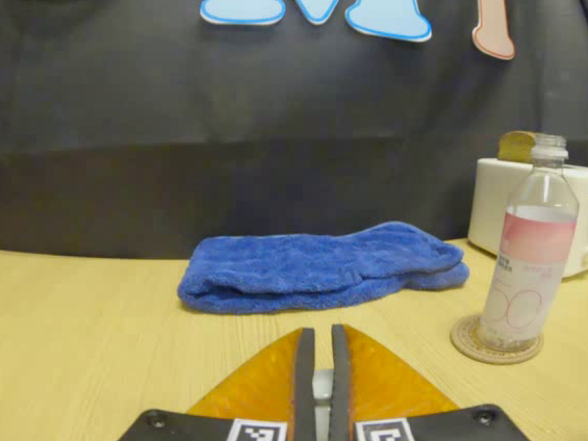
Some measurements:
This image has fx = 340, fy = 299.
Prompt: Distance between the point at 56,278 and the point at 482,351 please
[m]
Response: 0.52

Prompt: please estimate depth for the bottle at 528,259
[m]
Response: 0.21

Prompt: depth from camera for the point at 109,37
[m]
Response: 0.36

